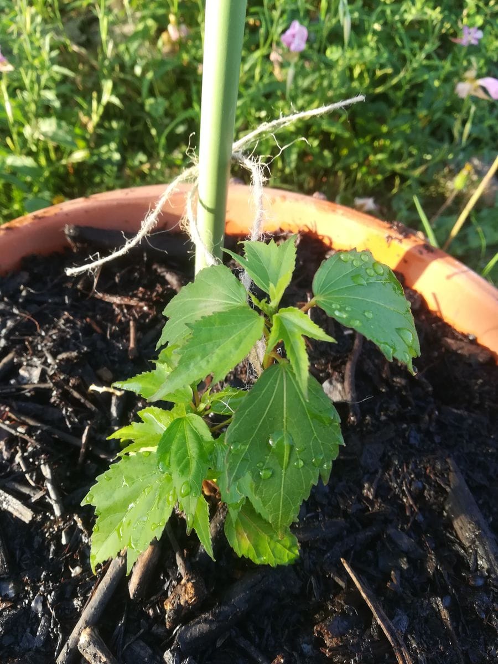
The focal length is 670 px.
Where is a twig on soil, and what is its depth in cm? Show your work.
Location: (50, 431)
Endpoints: (0, 421), (113, 457)
Span in pixels = sqrt((113 - 0)^2 + (457 - 421)^2) = 119 px
Real span: about 7.3 cm
Depth = focal length * real span / span in pixels = 670 * 7.3 / 119 = 41.1 cm
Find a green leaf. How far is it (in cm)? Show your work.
Location: (280, 445)
Endpoints: (262, 515), (291, 366)
Span in pixels = sqrt((291 - 262)^2 + (515 - 366)^2) = 152 px
Real span: about 6.4 cm
Depth = focal length * real span / span in pixels = 670 * 6.4 / 152 = 28.2 cm
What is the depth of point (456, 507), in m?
0.387
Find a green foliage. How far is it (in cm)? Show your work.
Location: (253, 418)
Endpoints: (94, 564), (357, 253)
Span in pixels = sqrt((357 - 94)^2 + (564 - 253)^2) = 407 px
Real span: about 18.3 cm
Depth = focal length * real span / span in pixels = 670 * 18.3 / 407 = 30.1 cm
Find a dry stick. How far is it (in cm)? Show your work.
Location: (351, 379)
Endpoints: (351, 422), (356, 332)
Span in pixels = sqrt((356 - 351)^2 + (422 - 332)^2) = 90 px
Real span: about 5.8 cm
Depth = focal length * real span / span in pixels = 670 * 5.8 / 90 = 43.2 cm
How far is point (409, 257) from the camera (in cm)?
47.2
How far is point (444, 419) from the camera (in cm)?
42.8
